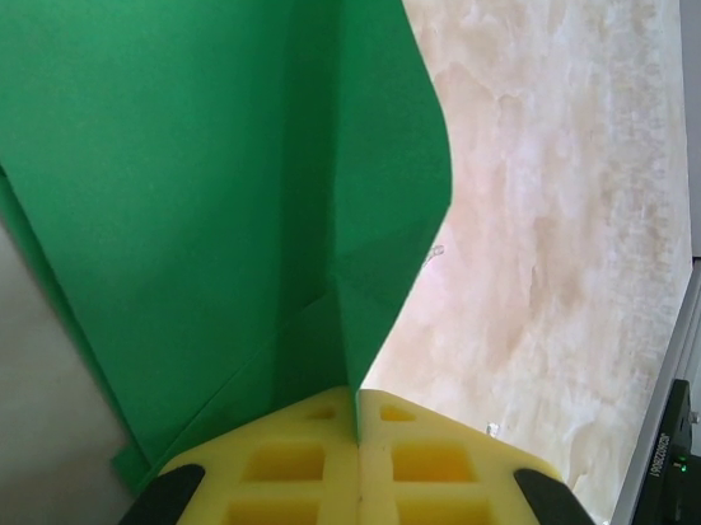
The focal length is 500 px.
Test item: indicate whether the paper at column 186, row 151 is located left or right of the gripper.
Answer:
left
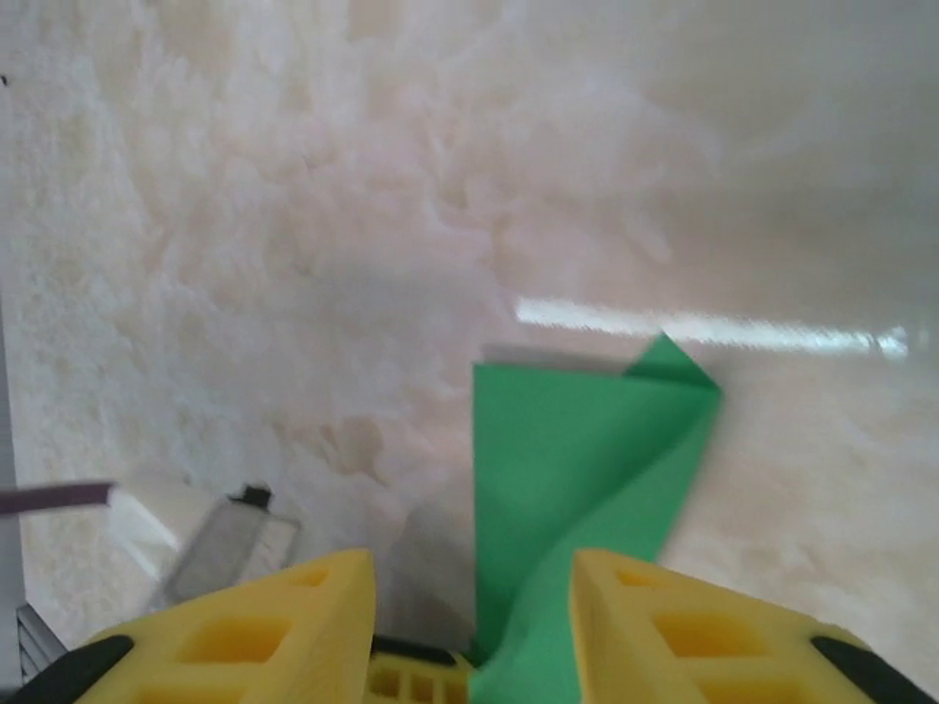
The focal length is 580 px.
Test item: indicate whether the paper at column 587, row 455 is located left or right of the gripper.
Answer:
right
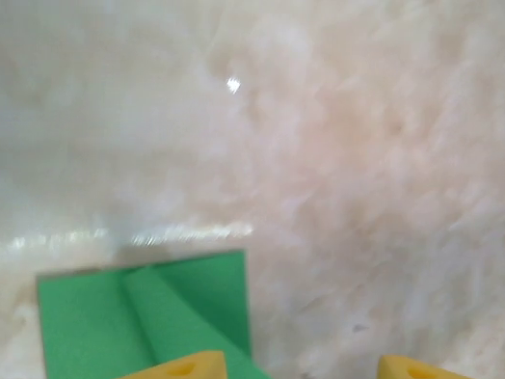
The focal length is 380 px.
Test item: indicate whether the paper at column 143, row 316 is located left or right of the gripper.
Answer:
left
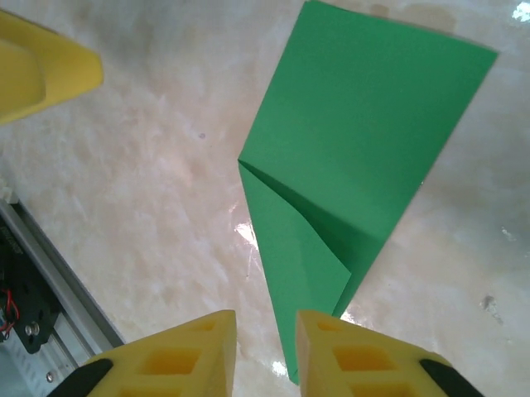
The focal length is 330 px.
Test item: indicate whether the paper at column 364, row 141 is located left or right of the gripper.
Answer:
right
